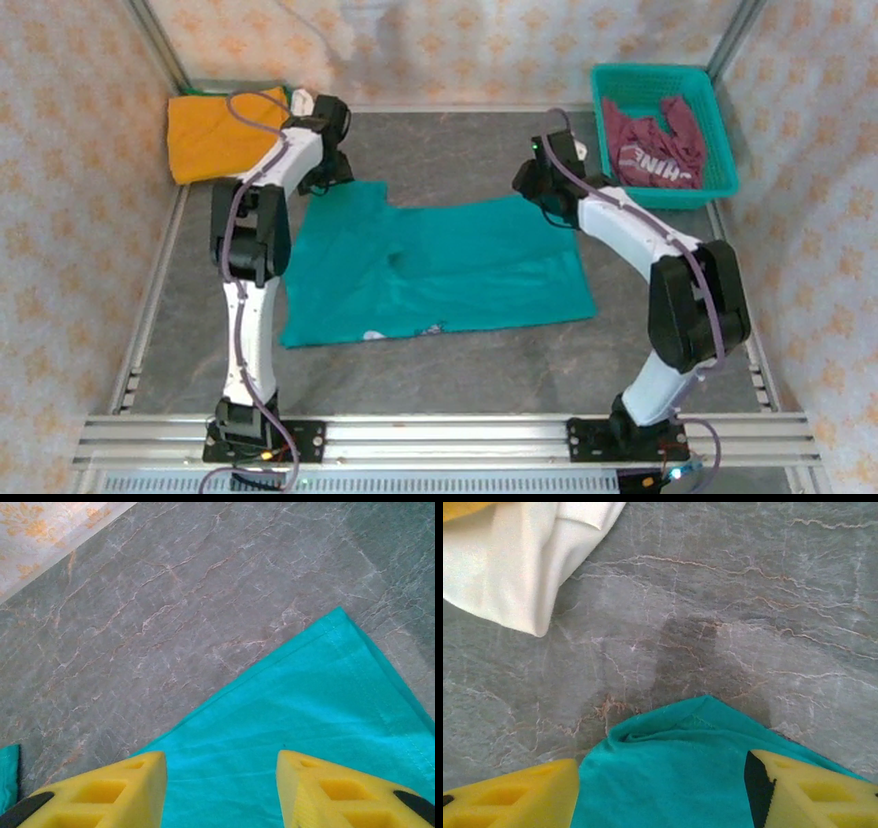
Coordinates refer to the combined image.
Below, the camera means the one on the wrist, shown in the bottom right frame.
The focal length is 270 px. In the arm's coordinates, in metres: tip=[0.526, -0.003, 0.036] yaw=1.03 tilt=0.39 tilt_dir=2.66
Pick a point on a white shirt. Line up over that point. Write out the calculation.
White shirt: at (518, 563)
Where the gripper would land: (661, 749)
Error right in the image ≈ -0.048 m
Error up in the image ≈ 0.073 m
Image right, in the arm's axes = (cos(yaw), sin(yaw)) = (cos(1.03), sin(1.03)) = (0.515, 0.857)
Image up, in the arm's axes = (-sin(yaw), cos(yaw)) = (-0.857, 0.515)
Move = error right * image right + error up * image up = -0.048 * (0.515, 0.857) + 0.073 * (-0.857, 0.515) = (-0.087, -0.004) m
New position = tip + move = (0.526, -0.003) + (-0.087, -0.004) = (0.439, -0.007) m
Distance to move = sqrt((-0.087)^2 + (-0.004)^2) = 0.087 m
Lined up already (within 0.02 m)? 0.087 >= 0.02, so no
